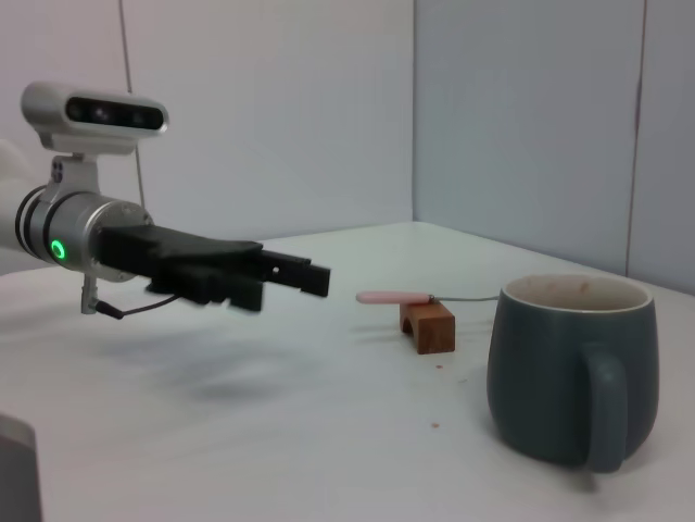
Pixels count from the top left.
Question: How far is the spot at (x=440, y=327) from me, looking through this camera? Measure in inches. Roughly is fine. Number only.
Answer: 20

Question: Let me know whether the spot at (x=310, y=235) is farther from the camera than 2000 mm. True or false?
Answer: false

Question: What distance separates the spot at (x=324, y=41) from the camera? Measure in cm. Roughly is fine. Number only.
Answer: 92

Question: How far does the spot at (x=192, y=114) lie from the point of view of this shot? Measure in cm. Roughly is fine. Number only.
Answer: 88

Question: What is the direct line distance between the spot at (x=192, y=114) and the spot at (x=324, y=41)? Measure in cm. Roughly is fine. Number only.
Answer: 21

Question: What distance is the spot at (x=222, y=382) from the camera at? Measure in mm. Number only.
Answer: 469

